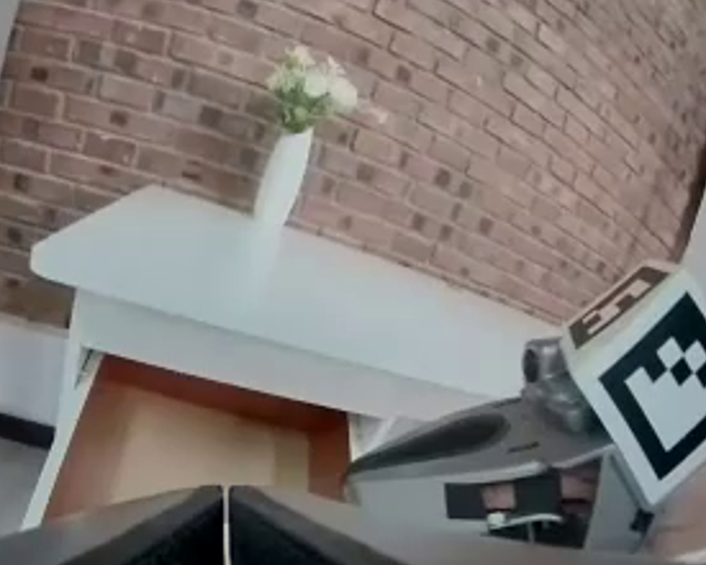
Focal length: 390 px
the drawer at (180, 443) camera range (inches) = 15.9
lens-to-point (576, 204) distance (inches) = 47.0
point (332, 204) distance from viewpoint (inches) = 35.6
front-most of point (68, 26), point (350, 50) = point (68, 26)
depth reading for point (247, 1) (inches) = 27.3
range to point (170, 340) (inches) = 11.7
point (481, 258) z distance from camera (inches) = 43.9
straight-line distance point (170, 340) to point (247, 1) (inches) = 29.6
